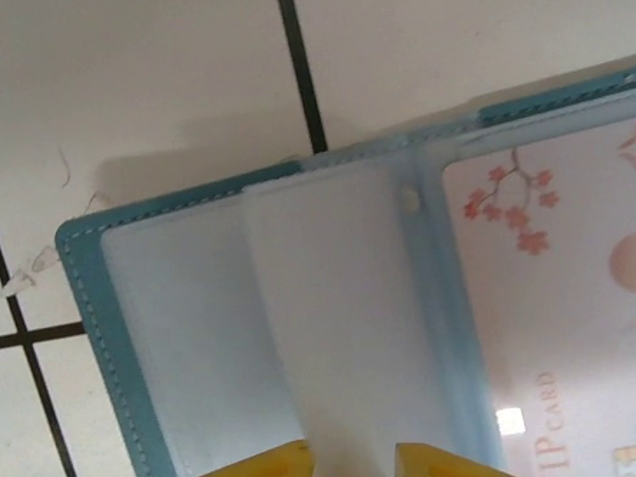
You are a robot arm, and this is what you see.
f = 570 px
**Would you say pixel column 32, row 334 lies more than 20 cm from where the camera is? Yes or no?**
no

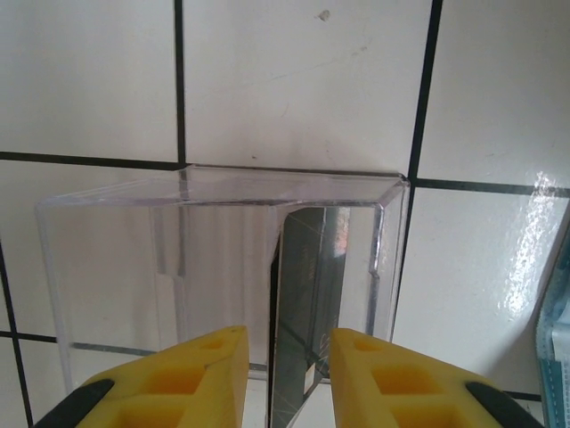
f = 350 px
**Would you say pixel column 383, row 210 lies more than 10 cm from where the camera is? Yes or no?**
yes

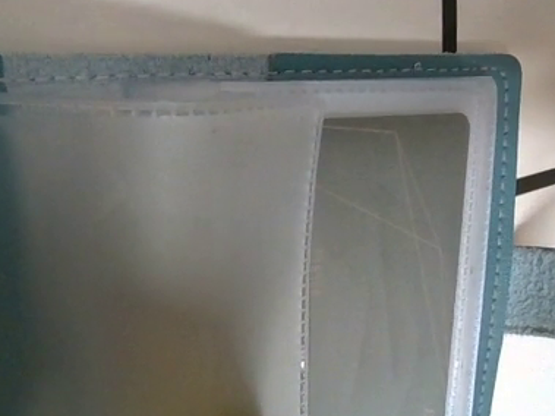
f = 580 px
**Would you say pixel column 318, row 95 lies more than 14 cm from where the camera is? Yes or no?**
no

